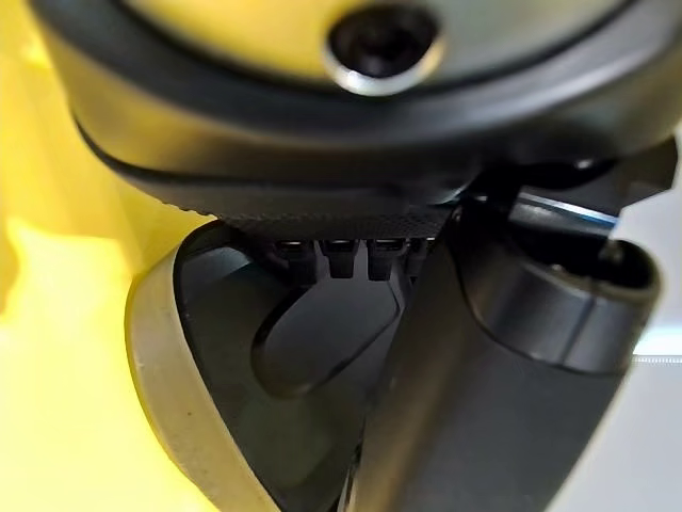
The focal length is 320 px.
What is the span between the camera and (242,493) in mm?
108

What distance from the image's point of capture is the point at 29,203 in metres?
0.104

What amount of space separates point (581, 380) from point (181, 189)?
77mm

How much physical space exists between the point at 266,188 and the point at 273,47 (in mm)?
24

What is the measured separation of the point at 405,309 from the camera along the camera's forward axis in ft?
0.234

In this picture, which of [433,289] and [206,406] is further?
[206,406]

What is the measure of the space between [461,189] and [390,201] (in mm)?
13

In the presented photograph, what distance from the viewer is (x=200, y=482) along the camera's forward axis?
0.409ft

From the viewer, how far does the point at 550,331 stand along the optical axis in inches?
1.90

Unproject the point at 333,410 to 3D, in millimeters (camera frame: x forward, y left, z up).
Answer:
(124, 9, -54)

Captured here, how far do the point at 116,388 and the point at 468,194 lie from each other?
14.1 cm

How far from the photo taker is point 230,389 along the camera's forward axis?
0.108 m

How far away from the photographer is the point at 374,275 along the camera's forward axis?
0.495 ft

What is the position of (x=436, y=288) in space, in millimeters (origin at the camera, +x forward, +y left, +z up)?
(60, -15, -4)

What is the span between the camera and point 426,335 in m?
0.062

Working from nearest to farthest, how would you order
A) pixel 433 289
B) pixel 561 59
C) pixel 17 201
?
1. pixel 561 59
2. pixel 433 289
3. pixel 17 201

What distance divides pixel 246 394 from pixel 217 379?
11 millimetres

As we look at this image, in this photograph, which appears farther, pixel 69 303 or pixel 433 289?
pixel 69 303

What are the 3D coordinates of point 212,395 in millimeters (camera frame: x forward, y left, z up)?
(105, 46, -41)

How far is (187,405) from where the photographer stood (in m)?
0.113

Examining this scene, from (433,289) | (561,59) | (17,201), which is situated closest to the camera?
(561,59)

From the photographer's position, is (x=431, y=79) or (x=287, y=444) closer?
(x=431, y=79)
